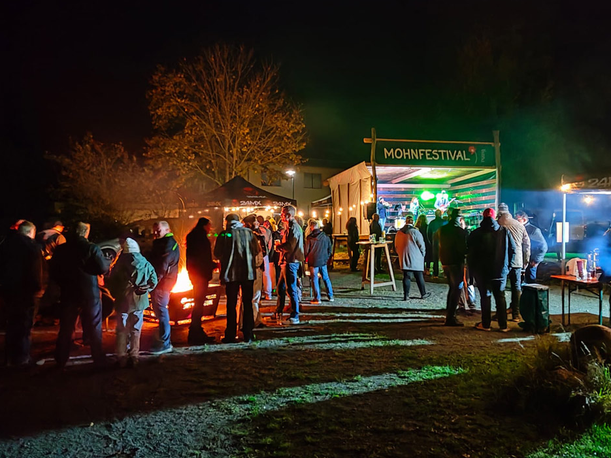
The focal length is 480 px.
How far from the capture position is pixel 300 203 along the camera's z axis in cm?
4354

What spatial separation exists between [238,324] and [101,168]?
22.3m

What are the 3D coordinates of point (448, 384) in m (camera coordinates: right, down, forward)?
(1.54, 1.66, 5.20)

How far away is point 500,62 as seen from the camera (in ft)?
87.3

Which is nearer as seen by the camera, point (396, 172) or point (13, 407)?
point (13, 407)

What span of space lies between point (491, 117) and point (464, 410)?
1021 inches

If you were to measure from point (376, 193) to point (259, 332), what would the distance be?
8.39m

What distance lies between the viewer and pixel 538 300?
24.3 feet

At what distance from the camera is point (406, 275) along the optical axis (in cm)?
1048

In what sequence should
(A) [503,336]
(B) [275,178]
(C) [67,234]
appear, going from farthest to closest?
1. (B) [275,178]
2. (A) [503,336]
3. (C) [67,234]

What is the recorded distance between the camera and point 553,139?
24.2 meters

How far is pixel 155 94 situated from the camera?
2390cm

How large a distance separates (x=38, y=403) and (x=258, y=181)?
36963 millimetres

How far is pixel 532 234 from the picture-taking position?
30.9 feet

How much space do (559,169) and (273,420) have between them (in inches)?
933

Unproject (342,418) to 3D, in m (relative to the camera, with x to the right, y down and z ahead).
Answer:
(0.33, 1.69, 4.40)

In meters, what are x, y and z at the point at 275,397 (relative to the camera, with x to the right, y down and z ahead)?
(-0.30, 1.69, 4.97)

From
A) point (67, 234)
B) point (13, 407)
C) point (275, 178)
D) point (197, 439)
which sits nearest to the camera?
point (197, 439)

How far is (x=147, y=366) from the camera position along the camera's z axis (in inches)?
242

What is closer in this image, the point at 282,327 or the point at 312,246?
the point at 282,327

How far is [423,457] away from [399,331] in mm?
4087

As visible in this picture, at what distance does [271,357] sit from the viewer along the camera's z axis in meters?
6.43

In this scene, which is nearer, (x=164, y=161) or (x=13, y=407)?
(x=13, y=407)
